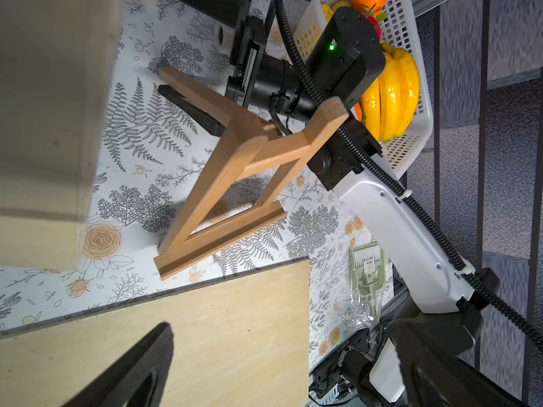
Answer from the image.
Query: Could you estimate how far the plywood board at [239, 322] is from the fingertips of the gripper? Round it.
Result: About 13 inches from the plywood board at [239, 322].
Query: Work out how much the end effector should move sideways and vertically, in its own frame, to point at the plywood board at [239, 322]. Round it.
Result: It's 3 inches left and 10 inches down.
